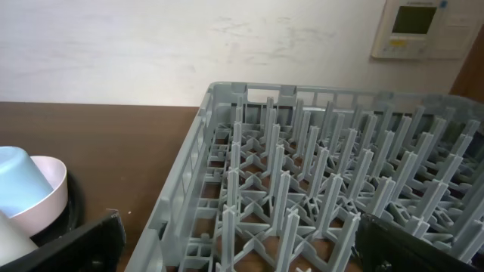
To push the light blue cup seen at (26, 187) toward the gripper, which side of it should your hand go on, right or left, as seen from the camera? left
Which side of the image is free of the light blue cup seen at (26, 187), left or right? right
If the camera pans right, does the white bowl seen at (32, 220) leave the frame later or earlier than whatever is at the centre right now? earlier
